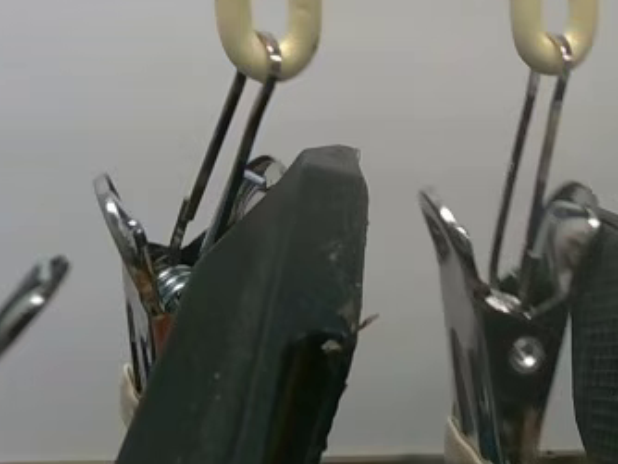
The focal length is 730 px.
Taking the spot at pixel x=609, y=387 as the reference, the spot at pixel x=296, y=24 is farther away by 54 mm.
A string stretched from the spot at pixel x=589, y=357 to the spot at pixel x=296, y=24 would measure 81 mm.
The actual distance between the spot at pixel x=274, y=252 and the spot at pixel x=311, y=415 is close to 16 mm.
